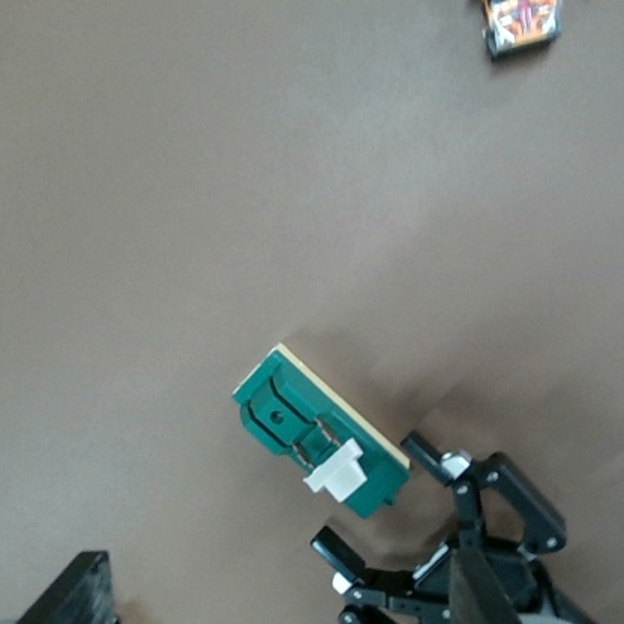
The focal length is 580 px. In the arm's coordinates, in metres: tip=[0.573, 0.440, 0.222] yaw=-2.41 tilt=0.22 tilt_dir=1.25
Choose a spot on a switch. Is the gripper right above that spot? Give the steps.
Switch: pixel (320, 434)
Where the gripper would land: (364, 373)
Gap right in the image ~ -0.024 m
Gap up in the image ~ -0.032 m
Image right, in the arm's axes = (cos(yaw), sin(yaw)) = (cos(-2.41), sin(-2.41)) = (-0.744, -0.668)
Image up, in the arm's axes = (-sin(yaw), cos(yaw)) = (0.668, -0.744)
Move = gap right * image right + gap up * image up = -0.024 * (-0.744, -0.668) + (-0.032) * (0.668, -0.744) = (-0.004, 0.040) m
Target = tip + move = (0.573, 0.440) + (-0.004, 0.040) = (0.569, 0.480) m
Length of the move = sqrt((-0.004)**2 + 0.040**2) = 0.040 m
Lined up (within 0.02 m)? 0.040 >= 0.02, so no
